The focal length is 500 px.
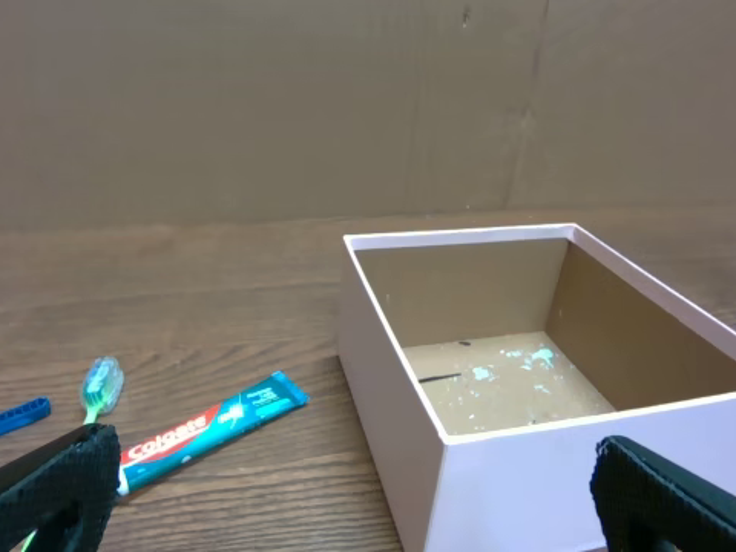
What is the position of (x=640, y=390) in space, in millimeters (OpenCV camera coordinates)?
(169, 71, 313)

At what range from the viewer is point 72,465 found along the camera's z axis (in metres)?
0.079

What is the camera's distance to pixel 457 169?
0.644m

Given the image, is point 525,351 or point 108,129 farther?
point 108,129

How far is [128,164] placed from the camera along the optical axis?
1.773 ft

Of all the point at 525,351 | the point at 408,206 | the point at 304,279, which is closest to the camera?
the point at 525,351

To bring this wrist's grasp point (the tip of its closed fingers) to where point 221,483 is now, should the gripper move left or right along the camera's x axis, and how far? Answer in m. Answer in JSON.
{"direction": "left", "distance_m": 0.080}

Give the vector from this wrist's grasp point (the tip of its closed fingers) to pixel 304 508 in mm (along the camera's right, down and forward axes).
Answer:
(-31, 94, 177)

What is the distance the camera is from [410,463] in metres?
0.233

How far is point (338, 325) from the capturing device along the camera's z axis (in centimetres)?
38.0

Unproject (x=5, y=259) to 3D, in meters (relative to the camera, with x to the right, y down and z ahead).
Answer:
(-0.367, -0.016, 0.489)

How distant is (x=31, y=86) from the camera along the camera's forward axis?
47.9cm

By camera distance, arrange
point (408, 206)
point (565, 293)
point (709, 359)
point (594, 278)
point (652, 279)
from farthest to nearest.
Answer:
point (408, 206)
point (565, 293)
point (594, 278)
point (652, 279)
point (709, 359)

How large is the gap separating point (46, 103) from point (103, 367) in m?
0.320

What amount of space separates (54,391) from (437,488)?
10.96 inches

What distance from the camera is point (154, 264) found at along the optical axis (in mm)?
499

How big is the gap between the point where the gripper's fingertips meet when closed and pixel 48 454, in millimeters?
51

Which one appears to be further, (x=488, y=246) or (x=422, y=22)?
(x=422, y=22)

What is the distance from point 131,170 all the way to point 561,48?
1.700 ft

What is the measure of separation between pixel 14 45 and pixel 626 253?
671 mm

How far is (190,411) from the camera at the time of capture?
329 mm

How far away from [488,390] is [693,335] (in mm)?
138

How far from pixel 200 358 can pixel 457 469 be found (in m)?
0.238

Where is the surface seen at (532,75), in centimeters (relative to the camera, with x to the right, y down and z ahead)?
(19.8, -24.0, 60.2)

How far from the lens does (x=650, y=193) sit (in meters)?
0.740

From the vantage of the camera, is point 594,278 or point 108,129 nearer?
point 594,278

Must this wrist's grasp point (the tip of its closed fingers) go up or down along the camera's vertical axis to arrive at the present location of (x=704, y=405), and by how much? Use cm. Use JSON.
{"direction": "down", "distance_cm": 2.2}
